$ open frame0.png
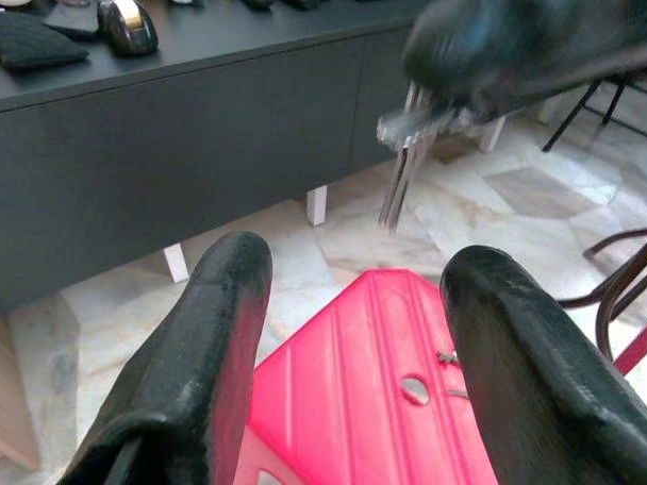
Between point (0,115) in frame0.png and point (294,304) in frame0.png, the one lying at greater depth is point (294,304) in frame0.png.
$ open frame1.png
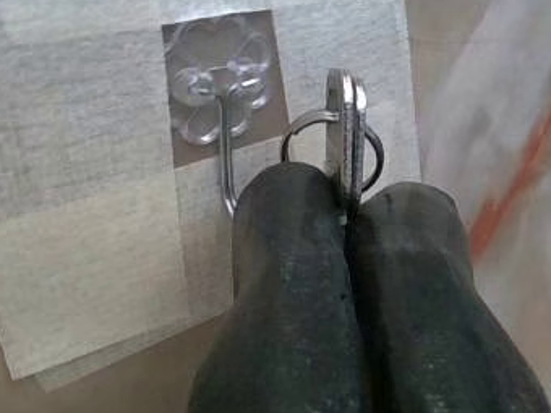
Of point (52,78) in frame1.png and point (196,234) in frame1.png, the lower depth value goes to point (52,78) in frame1.png.
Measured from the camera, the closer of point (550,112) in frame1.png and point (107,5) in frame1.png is point (107,5) in frame1.png.
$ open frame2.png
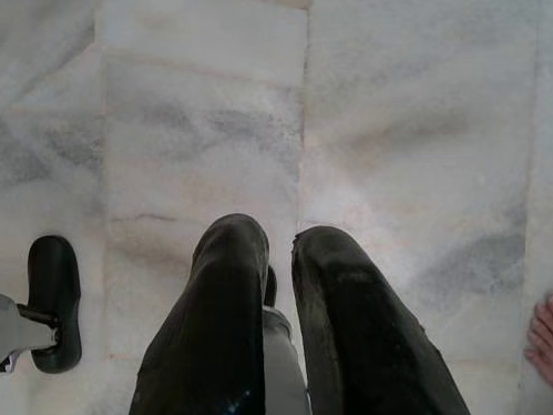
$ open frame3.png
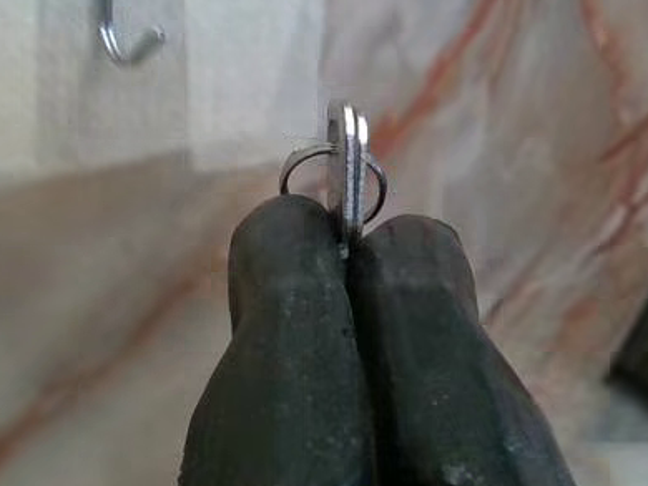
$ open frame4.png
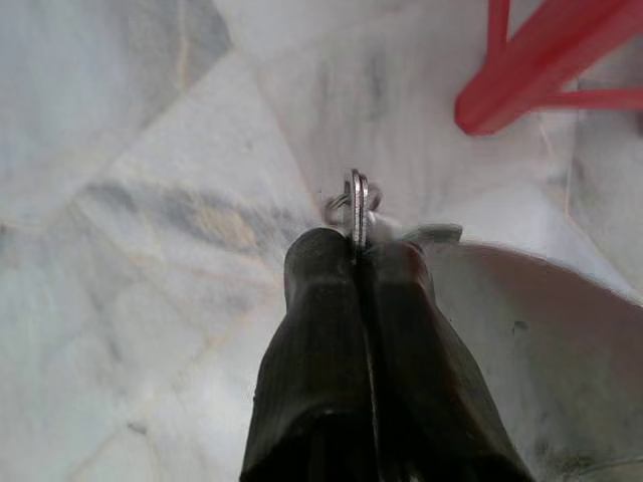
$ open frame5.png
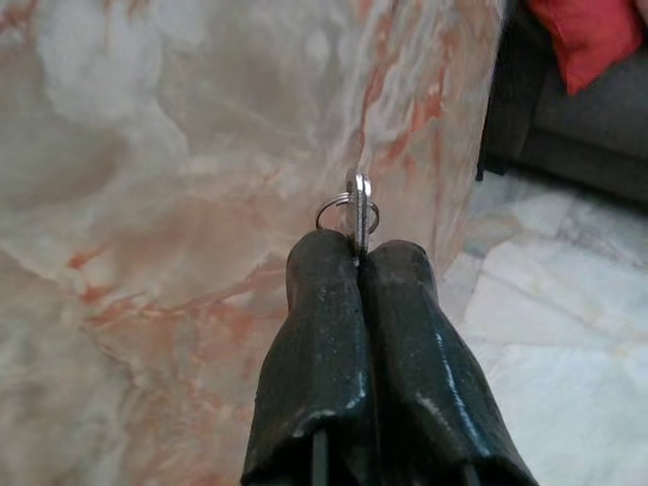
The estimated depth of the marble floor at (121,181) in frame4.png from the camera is six hundred fifty millimetres.
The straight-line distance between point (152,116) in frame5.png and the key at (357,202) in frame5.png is one hundred sixty-one millimetres.
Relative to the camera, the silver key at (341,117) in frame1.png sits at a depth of one hundred three millimetres.
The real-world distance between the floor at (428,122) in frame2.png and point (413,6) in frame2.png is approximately one hundred sixty-nine millimetres.
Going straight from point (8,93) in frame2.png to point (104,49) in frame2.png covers one hundred fifty-eight millimetres.
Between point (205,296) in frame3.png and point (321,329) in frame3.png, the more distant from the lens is point (205,296) in frame3.png.
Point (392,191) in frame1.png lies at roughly one hundred one millimetres from the camera.
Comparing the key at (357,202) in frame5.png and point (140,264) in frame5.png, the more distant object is point (140,264) in frame5.png.
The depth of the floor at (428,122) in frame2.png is six hundred fifty-eight millimetres.
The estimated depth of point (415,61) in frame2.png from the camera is six hundred fifty-eight millimetres.
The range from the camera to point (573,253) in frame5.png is one thousand one hundred eighteen millimetres.
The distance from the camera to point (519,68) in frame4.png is four hundred thirty-six millimetres.
